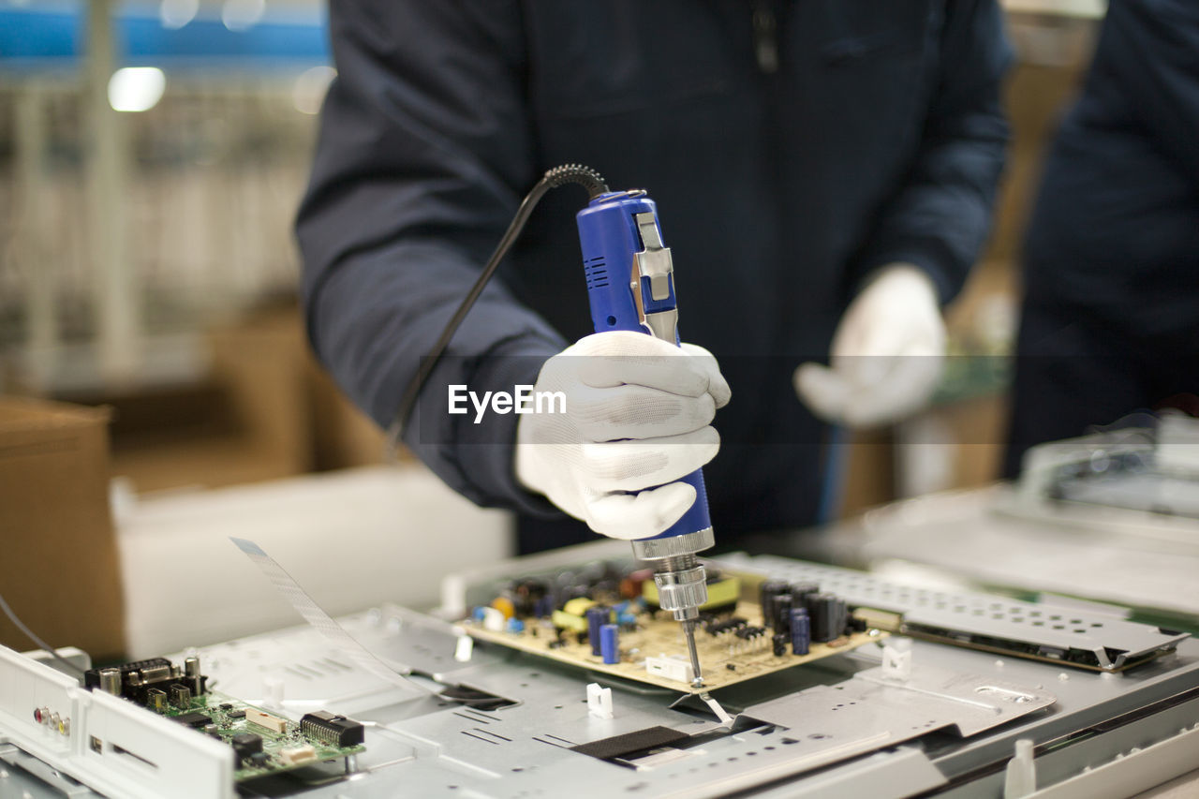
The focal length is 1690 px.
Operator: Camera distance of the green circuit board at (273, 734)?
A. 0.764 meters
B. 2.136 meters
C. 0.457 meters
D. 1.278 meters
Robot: A
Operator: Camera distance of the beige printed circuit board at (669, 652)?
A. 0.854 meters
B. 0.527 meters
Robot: A
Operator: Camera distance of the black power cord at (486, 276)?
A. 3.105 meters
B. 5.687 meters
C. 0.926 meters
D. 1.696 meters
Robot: C
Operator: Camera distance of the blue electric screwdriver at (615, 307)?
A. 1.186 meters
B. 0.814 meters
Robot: B
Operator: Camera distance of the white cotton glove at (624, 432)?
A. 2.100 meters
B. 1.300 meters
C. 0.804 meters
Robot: C
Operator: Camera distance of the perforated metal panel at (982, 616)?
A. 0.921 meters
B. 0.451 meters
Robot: A
